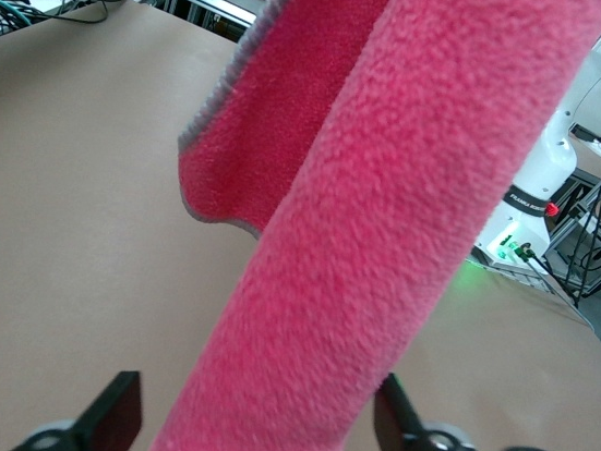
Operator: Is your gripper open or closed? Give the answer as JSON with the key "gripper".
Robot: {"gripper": "open"}
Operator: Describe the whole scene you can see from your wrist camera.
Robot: A pink cloth with a grey edge hangs close to the camera, above a plain tan work surface, with the dark gripper fingers showing at the bottom. On the right is the base of a white robot arm with a green glow and a red button, and cables are visible beside it and in the top left corner.
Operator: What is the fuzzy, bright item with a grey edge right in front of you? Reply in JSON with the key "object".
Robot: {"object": "pink towel"}
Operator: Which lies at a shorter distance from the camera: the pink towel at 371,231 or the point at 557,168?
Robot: the pink towel at 371,231
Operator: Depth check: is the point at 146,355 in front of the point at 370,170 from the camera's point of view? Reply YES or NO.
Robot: NO
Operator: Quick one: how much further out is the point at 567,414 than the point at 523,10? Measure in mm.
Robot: ~523 mm
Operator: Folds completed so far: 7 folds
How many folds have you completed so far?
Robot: 7 folds
